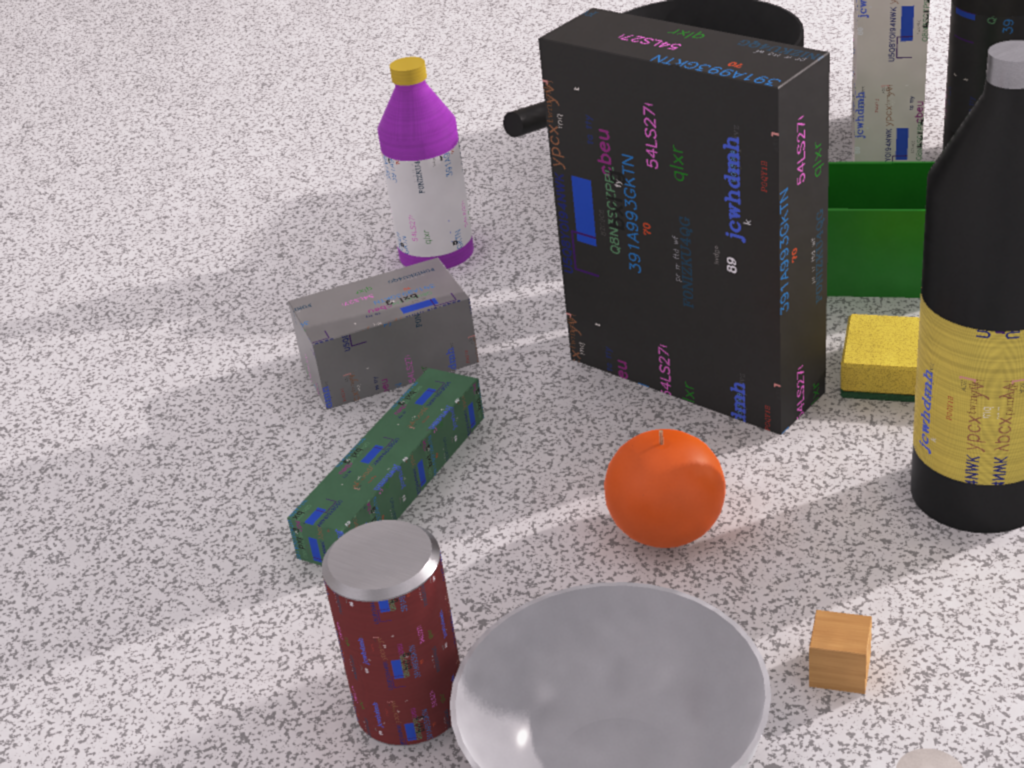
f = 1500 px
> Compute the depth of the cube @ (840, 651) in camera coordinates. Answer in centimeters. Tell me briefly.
The camera is 85.0 cm from the cube @ (840, 651).
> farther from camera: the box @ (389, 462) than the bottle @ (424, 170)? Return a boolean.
false
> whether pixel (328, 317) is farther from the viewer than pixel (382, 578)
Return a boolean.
true
